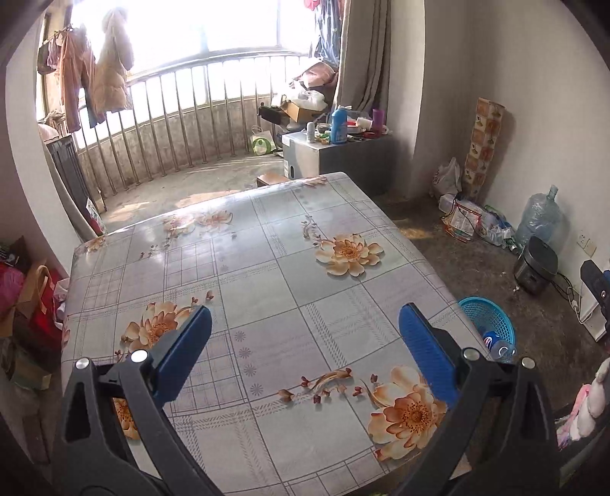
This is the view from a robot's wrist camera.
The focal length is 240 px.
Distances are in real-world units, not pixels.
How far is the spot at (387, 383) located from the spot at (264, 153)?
That's roughly 223.1 cm.
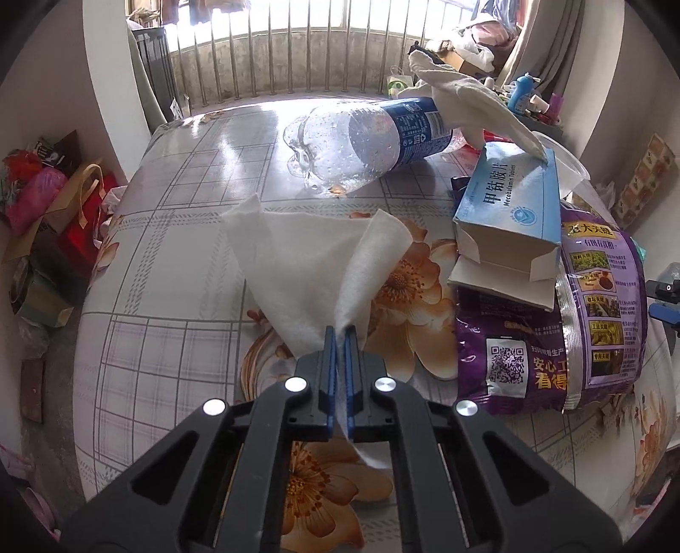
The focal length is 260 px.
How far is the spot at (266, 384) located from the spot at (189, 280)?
That's roughly 8.3 cm.
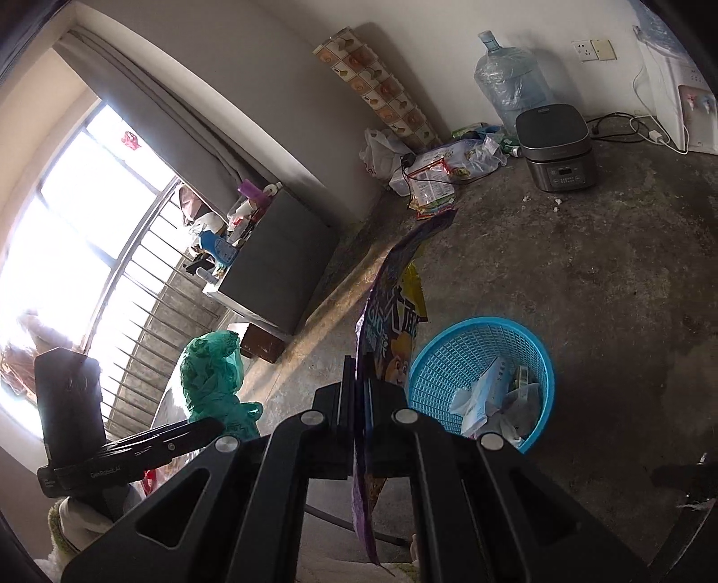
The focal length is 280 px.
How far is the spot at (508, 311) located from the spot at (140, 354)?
That's roughly 265.2 cm.
